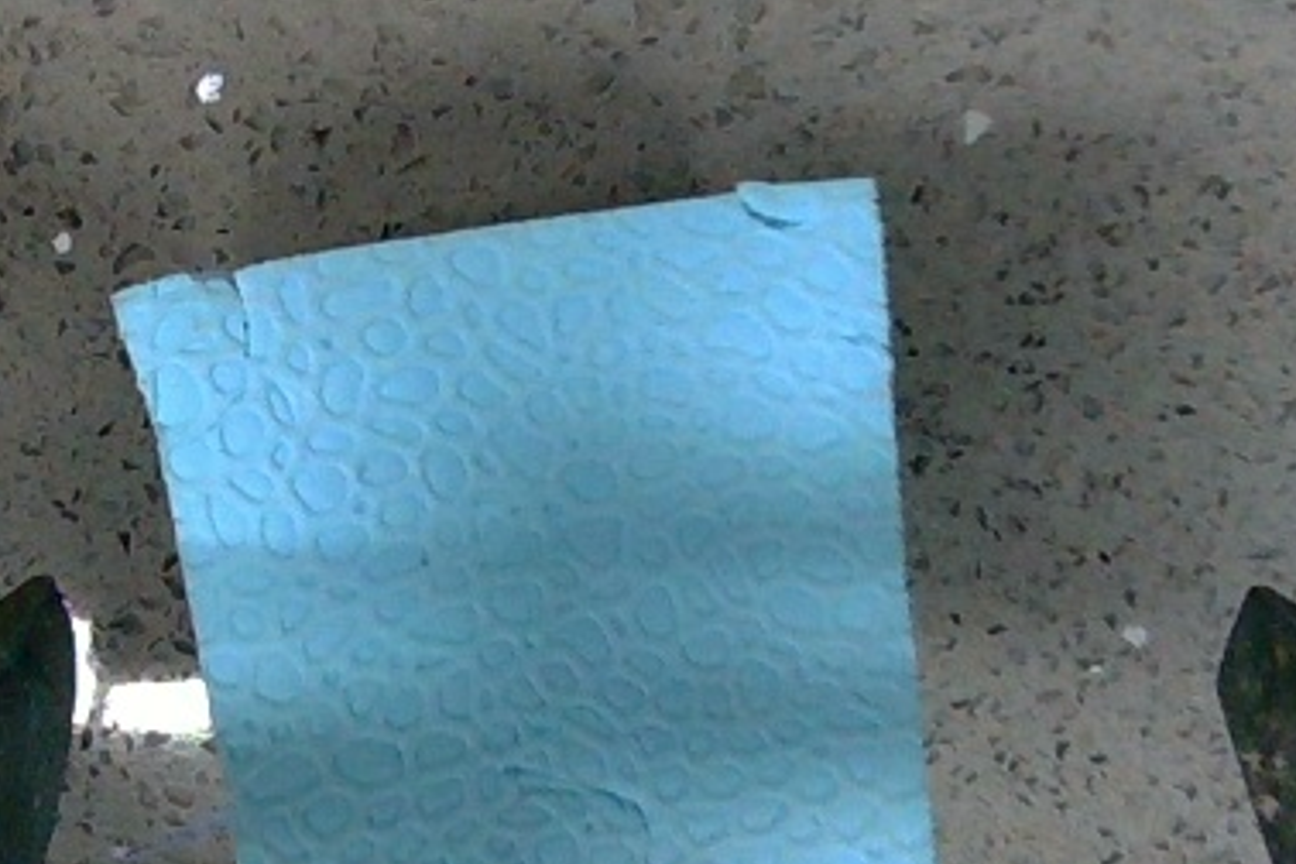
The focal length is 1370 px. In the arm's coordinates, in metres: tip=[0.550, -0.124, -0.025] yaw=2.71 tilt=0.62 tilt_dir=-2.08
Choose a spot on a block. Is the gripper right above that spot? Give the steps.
Block: pixel (536, 495)
Going straight down, the gripper lands at: (640, 631)
Gap right in the picture ≈ -0.008 m
Gap up in the picture ≈ 0.011 m
Picture right, in the arm's axes = (cos(yaw), sin(yaw)) = (cos(2.71), sin(2.71)) = (-0.908, 0.418)
Picture up, in the arm's axes = (-sin(yaw), cos(yaw)) = (-0.418, -0.908)
Move = gap right × picture right + gap up × picture up = -0.008 × (-0.908, 0.418) + 0.011 × (-0.418, -0.908) = (0.003, -0.013) m
Target = tip + move = (0.550, -0.124) + (0.003, -0.013) = (0.553, -0.137) m
Distance to move = √(0.003² + (-0.013)²) = 0.013 m
Lined up (within 0.02 m)? 0.013 < 0.02, so yes
